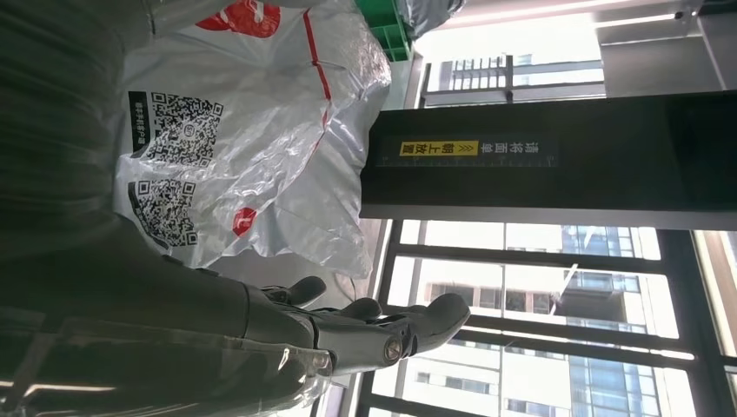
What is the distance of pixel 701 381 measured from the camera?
2.22 m

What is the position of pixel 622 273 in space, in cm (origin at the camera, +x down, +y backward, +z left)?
(44.1, -273.8, -188.8)

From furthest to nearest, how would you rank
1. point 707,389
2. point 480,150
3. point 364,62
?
point 707,389 > point 480,150 > point 364,62

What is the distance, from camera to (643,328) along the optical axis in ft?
8.21

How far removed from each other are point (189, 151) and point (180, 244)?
0.04 m

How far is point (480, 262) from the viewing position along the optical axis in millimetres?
3210

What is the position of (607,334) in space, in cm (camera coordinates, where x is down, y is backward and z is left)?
(83.7, -257.3, -166.6)

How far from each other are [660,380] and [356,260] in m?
2.87

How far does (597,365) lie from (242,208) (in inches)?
117.52

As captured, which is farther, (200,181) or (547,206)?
(547,206)

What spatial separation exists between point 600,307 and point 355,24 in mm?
3050

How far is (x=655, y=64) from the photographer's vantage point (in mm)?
3061

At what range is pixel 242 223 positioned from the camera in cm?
21.7

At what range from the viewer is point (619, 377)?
241.4 cm

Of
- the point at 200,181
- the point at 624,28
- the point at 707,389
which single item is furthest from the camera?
the point at 624,28

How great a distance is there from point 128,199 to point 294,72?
0.12m

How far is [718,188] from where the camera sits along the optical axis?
33.5cm

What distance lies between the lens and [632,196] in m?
0.35

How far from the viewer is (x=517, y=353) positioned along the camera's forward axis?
273.2 centimetres

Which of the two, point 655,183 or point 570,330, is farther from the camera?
point 570,330

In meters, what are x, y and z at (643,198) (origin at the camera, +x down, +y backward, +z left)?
(-0.014, -0.349, -0.260)

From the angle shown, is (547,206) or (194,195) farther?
(547,206)

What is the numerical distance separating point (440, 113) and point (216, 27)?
0.32 metres
